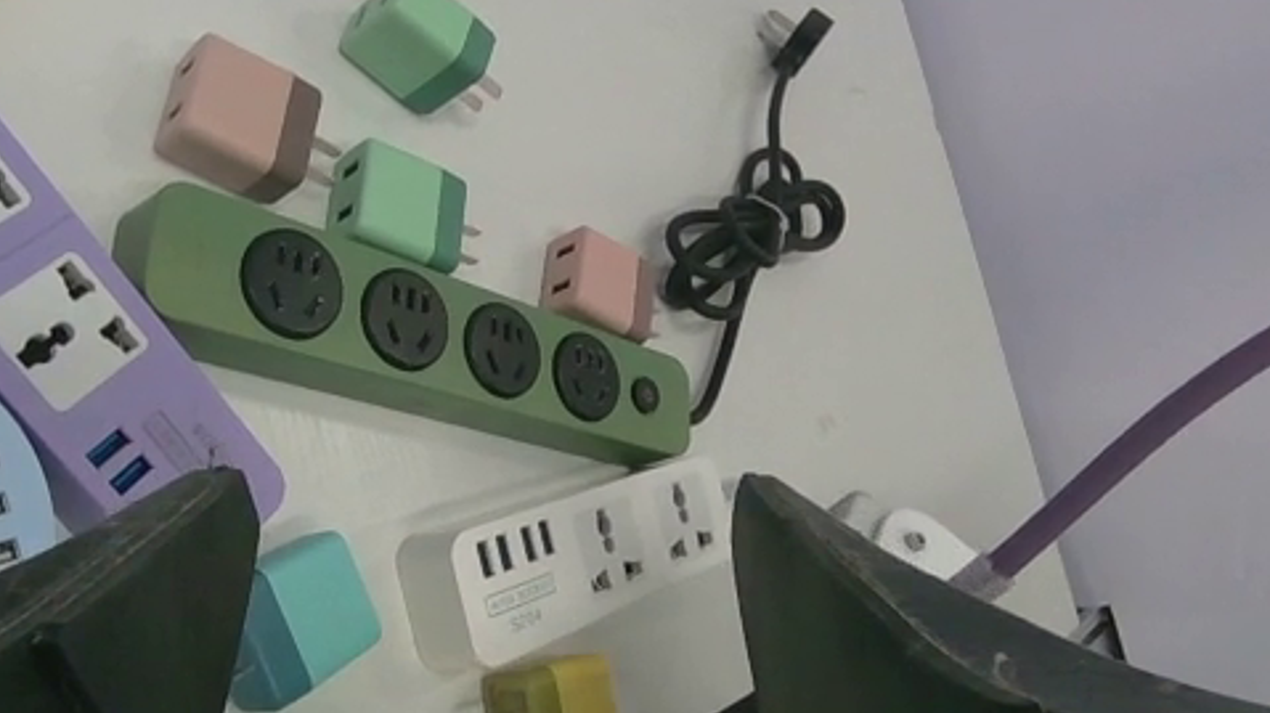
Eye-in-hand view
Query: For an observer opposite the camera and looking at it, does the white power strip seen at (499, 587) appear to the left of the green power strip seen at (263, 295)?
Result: Yes
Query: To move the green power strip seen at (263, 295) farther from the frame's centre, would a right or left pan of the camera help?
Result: Right
